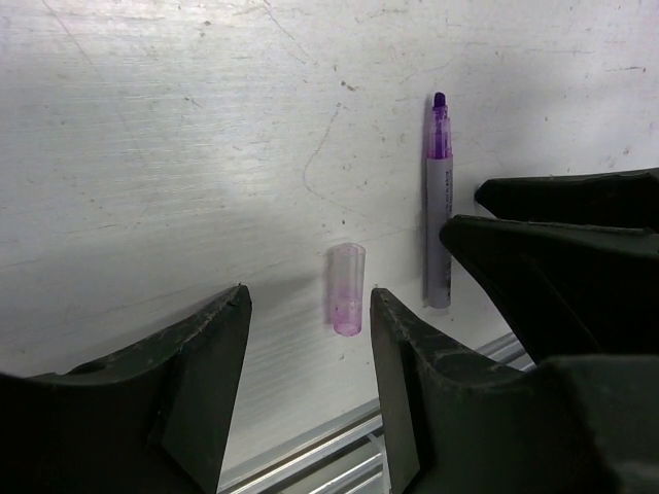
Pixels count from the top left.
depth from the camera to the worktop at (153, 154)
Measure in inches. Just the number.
4.7

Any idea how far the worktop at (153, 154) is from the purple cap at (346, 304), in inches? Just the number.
3.9

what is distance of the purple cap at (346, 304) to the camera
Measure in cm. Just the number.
17.8

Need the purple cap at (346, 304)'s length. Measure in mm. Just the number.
42

